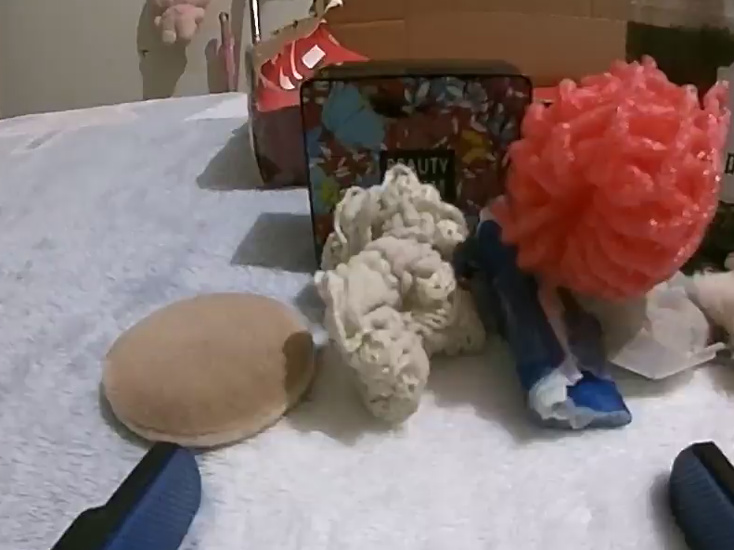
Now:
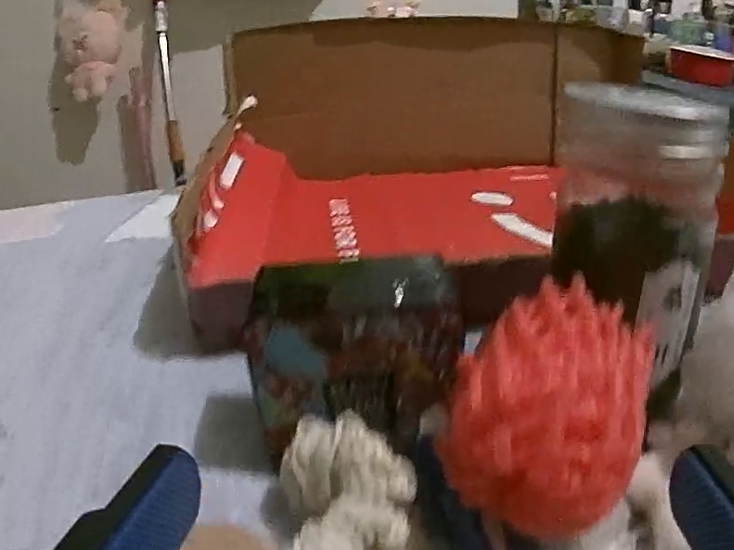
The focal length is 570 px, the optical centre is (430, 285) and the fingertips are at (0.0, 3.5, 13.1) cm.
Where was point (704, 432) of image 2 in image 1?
out of view
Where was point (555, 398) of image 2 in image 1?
[620, 94]
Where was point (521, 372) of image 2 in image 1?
[585, 88]
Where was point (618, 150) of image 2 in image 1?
out of view
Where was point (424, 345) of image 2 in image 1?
[488, 120]
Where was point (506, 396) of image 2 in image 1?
[567, 98]
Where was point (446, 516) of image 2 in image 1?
[500, 298]
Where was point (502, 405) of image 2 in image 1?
[563, 107]
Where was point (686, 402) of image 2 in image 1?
out of view
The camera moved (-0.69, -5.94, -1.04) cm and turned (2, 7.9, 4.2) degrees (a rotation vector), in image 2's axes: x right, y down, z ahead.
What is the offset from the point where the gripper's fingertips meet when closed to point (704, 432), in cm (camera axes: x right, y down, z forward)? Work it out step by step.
Match in image 1: out of view, so can't triangulate
Depth by eye: about 16.2 cm
Right of the camera: about 8.7 cm
Down from the camera: about 4.7 cm
Offset = (right, down, depth) - fingertips = (8.7, 4.7, 16.2) - (0.0, 3.5, 13.1) = (8.7, 1.2, 3.1) cm
Would closing now pinch that exact spot? no
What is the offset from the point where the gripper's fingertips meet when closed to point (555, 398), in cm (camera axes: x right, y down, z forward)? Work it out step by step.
Match in image 1: (620, 94)
Lens distortion: large, but it mostly cancels out here
With the camera's turn undone = (620, 94) rotated by (-2, -7.9, -4.2) degrees = (522, 112)
Disparity in y = 112 - 398 = -286 px
Pixels from centre = 112 - 285 = -173 px
Depth = (focal length * move down - pixels from centre * move ahead) / disparity = (570 * (-5.94) - (-173) * (-1.04)) / (-286) = (-3385.8 - 179.92) / (-286) = -3565.72 / (-286) = 12.5 cm
Right of the camera = (x - centre x) * depth / focal length = (555 - 430) * 12.5 / 570 = 2.7 cm
Down from the camera = (y - centre y) * depth / focal length = (398 - 285) * 12.5 / 570 = 2.5 cm
Offset = (right, down, depth) - fingertips = (2.7, 2.5, 12.5) - (0.0, 3.5, 13.1) = (2.7, -1.0, -0.6) cm
Would closing now pinch that exact spot? maybe
